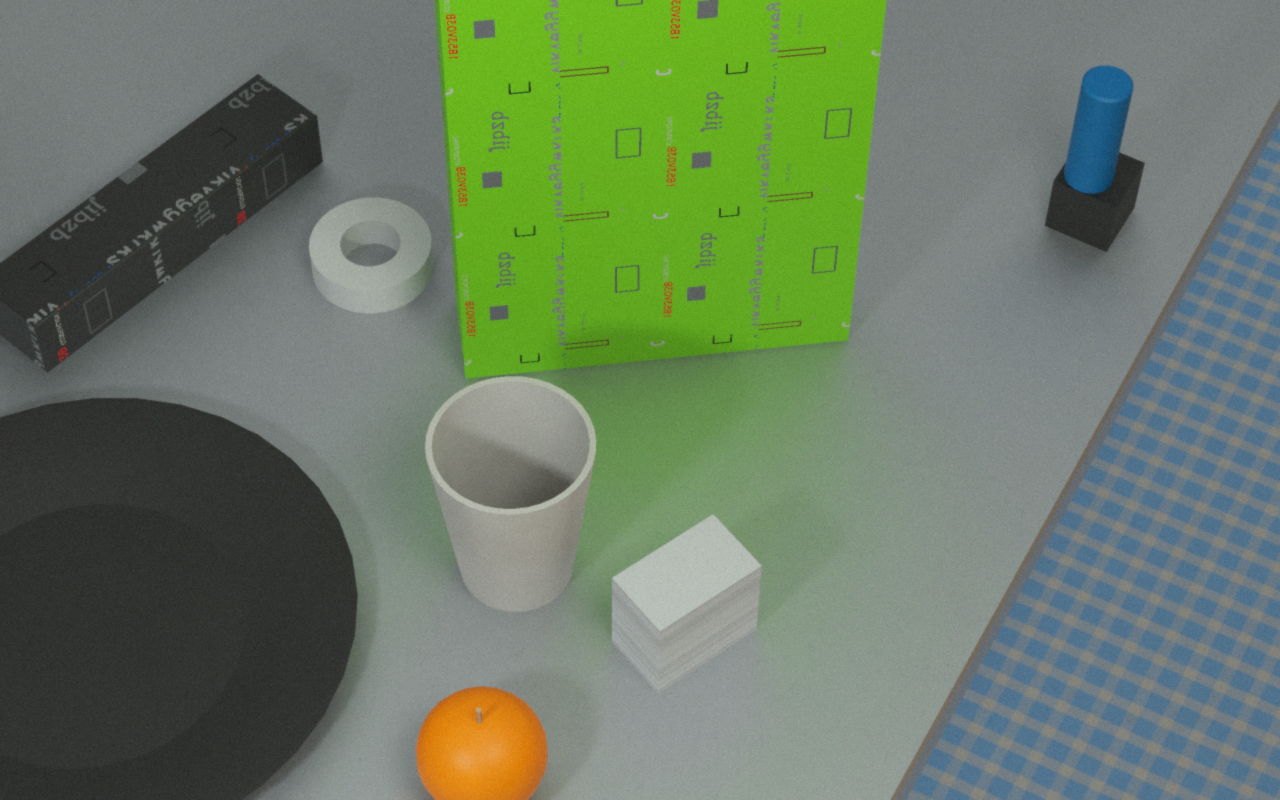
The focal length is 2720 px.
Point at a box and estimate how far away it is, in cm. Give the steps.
Location: (154, 220)
Edge pixels: (120, 174), (188, 264)
Apparent size = sqrt((188 - 120)^2 + (264 - 174)^2) = 113 px
True size: about 5.9 cm
Distance = focal length * true size / apparent size = 2720 * 5.9 / 113 = 142.0 cm
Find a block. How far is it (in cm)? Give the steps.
Location: (685, 603)
Edge pixels: (618, 646), (753, 558)
Apparent size = sqrt((753 - 618)^2 + (646 - 558)^2) = 161 px
True size: about 8.0 cm
Distance = focal length * true size / apparent size = 2720 * 8.0 / 161 = 135.2 cm
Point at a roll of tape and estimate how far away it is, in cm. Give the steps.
Location: (378, 280)
Edge pixels: (310, 255), (432, 255)
Apparent size = 432 - 310 = 122 px
True size: about 6.4 cm
Distance = focal length * true size / apparent size = 2720 * 6.4 / 122 = 142.7 cm
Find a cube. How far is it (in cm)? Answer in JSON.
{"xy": [1095, 209], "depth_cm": 144.6}
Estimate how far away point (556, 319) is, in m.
1.380
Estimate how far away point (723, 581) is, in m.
1.270
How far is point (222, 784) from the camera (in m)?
1.247
